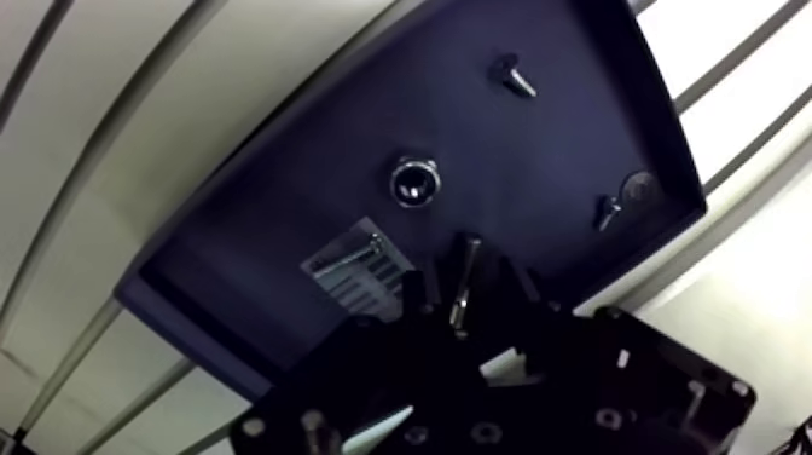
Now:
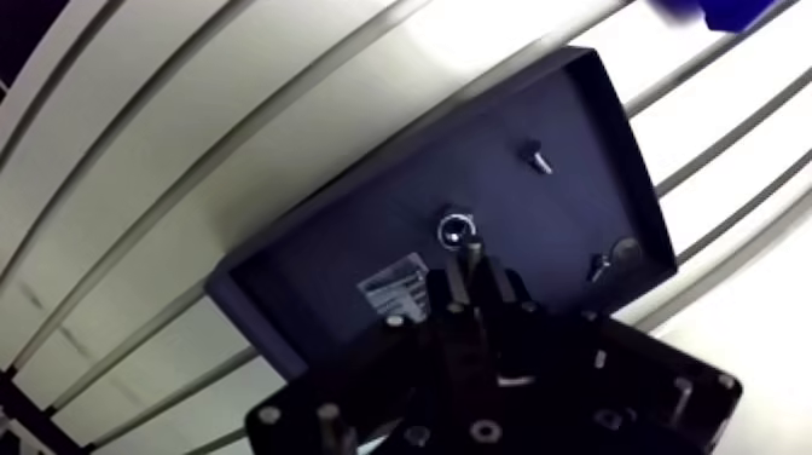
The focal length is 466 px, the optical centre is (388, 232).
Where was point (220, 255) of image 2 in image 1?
[135, 250]
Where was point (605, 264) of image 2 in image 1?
[615, 208]
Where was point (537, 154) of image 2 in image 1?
[513, 72]
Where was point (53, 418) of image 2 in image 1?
[24, 441]
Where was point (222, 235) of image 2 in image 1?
[134, 225]
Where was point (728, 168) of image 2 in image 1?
[751, 80]
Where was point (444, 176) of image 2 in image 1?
[390, 113]
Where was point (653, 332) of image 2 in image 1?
[675, 285]
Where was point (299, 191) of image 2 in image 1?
[210, 159]
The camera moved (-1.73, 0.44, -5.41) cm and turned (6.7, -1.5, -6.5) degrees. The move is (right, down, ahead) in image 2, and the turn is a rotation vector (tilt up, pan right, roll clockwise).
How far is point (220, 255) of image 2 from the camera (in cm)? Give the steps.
Same point in image 1: (135, 250)
Lens distortion: too large to triangulate
Depth by eye: about 24.1 cm
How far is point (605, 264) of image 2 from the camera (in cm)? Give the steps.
Same point in image 1: (615, 208)
Lens distortion: too large to triangulate
Depth by eye: about 22.7 cm
